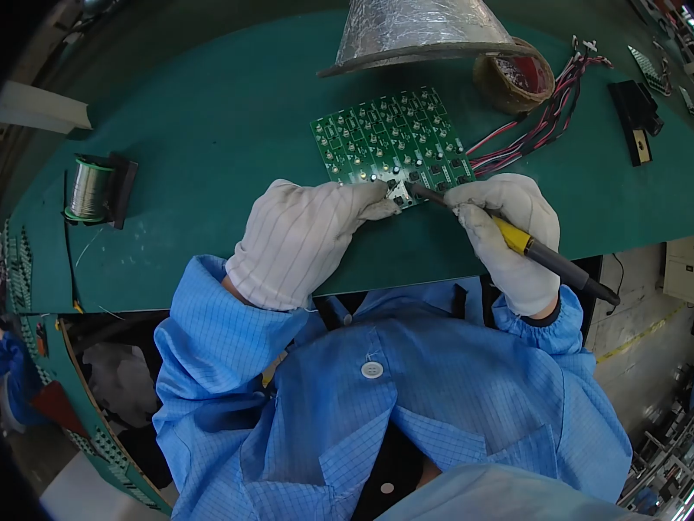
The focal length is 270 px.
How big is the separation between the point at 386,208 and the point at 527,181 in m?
0.128

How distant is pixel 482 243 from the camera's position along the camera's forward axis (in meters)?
0.164

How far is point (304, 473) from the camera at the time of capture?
0.538ft

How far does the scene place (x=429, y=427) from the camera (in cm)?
16.6

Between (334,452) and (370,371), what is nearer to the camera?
(334,452)

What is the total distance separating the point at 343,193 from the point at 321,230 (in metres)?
0.031

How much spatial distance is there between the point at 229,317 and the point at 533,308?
0.827 feet

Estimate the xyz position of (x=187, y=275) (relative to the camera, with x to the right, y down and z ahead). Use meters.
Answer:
(-0.137, 0.013, 0.199)

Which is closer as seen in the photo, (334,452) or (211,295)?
(334,452)

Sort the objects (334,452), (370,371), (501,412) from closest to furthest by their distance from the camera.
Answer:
(334,452) < (501,412) < (370,371)

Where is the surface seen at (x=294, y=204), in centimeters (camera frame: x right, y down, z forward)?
(-3.6, -3.8, 17.8)

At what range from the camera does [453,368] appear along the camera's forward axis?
225mm

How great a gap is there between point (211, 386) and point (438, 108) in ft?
1.136

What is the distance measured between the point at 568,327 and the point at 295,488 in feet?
0.984

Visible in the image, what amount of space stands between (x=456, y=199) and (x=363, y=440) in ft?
0.602

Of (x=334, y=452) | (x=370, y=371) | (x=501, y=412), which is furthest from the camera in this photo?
(x=370, y=371)

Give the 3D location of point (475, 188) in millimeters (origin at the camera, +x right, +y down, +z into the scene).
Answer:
(89, -51, 166)

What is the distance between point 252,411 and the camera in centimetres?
24.4

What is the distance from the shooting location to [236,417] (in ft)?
0.717

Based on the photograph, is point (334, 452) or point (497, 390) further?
point (497, 390)

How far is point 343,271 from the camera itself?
290 millimetres

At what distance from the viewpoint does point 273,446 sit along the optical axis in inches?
6.61

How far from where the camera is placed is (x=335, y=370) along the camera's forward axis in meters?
0.240
